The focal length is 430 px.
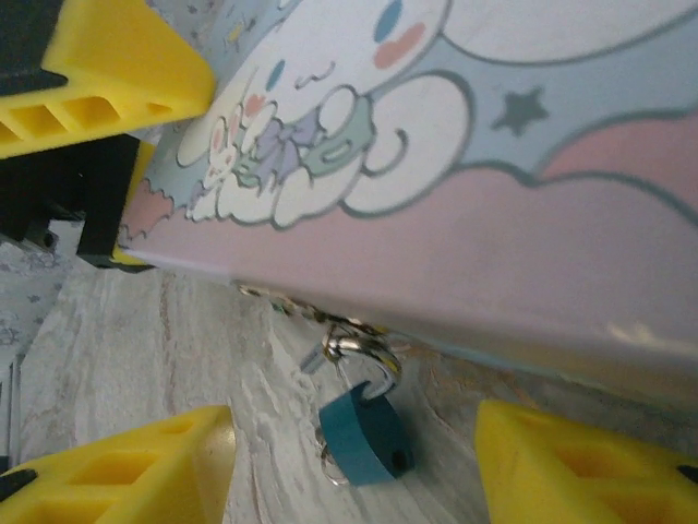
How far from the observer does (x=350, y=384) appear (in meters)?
0.144

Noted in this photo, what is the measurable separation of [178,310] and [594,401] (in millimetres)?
235

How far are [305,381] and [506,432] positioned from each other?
0.095m

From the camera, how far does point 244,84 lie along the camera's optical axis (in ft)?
0.329

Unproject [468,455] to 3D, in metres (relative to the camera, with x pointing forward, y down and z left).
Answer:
(0.108, 0.049, -0.030)

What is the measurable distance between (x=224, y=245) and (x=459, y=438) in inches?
3.09

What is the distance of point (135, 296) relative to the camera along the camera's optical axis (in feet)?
1.084

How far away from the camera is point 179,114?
4.36 inches

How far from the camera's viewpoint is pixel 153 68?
101mm

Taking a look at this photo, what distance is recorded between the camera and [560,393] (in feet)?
0.324

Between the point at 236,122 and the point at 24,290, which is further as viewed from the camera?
the point at 24,290

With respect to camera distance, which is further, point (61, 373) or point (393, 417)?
point (61, 373)

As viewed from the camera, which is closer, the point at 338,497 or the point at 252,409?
the point at 338,497

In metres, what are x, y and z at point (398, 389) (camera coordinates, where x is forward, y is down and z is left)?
(0.130, 0.039, -0.014)

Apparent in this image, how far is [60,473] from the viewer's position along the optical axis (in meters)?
0.065

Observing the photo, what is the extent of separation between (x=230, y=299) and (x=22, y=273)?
0.501 m

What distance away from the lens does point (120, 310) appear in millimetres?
342

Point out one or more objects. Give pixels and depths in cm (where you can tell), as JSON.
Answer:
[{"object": "ring", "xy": [354, 352]}, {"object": "padlock", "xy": [358, 428], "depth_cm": 10.8}]
